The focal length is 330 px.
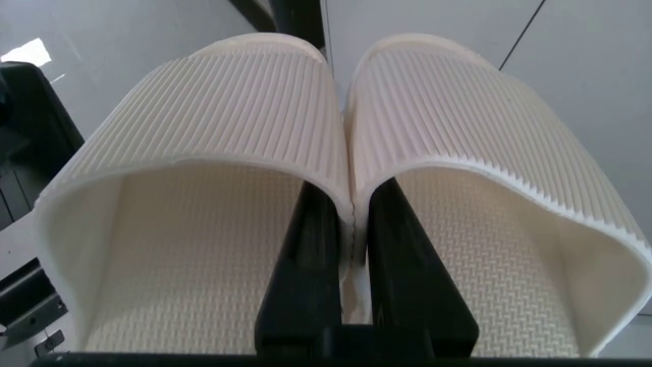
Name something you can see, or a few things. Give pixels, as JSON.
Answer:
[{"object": "white slippers", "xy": [246, 112]}]

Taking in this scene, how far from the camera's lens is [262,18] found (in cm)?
73.2

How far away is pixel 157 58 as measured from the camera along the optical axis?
2.957 ft
